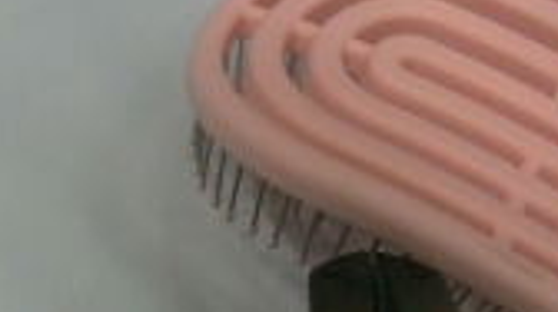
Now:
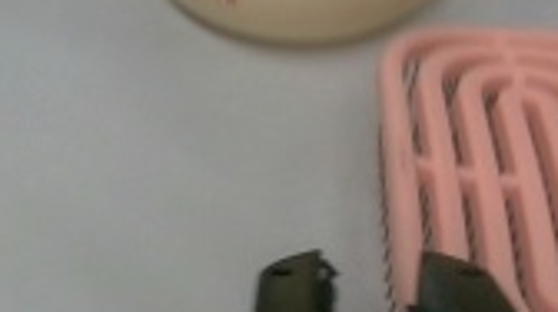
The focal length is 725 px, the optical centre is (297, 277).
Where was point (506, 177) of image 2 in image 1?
moved
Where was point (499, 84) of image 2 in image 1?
moved
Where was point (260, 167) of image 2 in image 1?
out of view
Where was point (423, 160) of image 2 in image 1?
moved
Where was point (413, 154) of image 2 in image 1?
moved
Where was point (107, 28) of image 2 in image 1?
out of view
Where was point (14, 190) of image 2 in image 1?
out of view
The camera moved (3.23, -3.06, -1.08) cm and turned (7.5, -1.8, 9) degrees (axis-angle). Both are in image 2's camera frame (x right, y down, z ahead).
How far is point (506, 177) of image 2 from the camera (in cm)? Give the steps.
Same point in image 1: it moved, so can't triangulate
Depth ≈ 15.2 cm
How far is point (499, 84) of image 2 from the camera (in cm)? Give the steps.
Same point in image 1: it moved, so can't triangulate
Depth ≈ 17.2 cm
